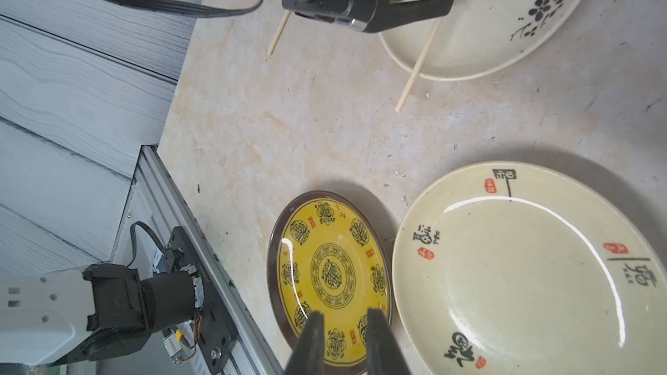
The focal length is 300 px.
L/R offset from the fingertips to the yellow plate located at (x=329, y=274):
18 millimetres to the left
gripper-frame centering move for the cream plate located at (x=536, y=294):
117 millimetres to the right, 74 millimetres down
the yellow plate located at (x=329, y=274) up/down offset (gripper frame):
143 millimetres down
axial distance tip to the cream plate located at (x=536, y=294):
68 millimetres
